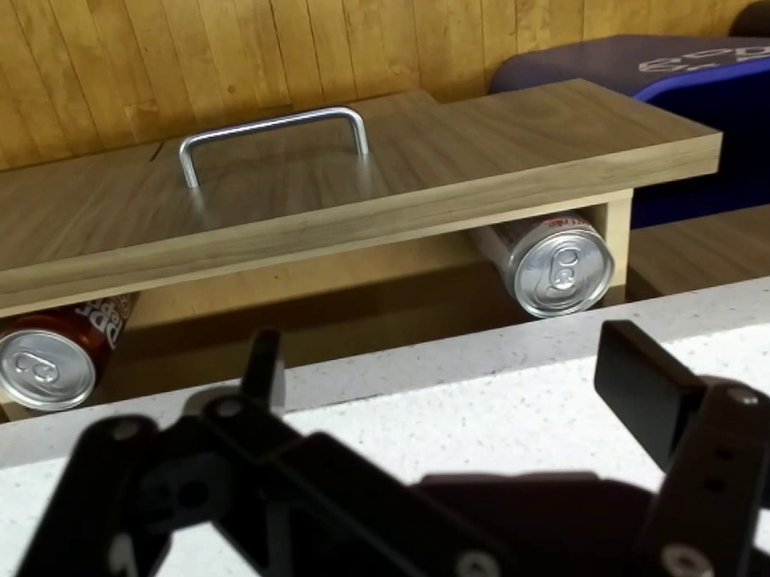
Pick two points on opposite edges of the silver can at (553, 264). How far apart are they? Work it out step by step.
Actual size ≈ 5.7 cm
Edges: (501, 274), (611, 255)
Size in the image = √((611 - 501)² + (274 - 255)²) = 112 px
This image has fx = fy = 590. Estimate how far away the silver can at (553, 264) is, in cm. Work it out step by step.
Distance = focal length × actual size / size in the image = 590 × 5.7 / 112 = 30.0 cm
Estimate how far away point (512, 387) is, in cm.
27.9
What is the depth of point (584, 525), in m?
0.085
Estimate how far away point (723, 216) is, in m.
0.433
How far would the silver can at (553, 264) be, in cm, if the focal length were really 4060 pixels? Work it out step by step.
Distance = focal length × actual size / size in the image = 4060 × 5.7 / 112 = 206.6 cm
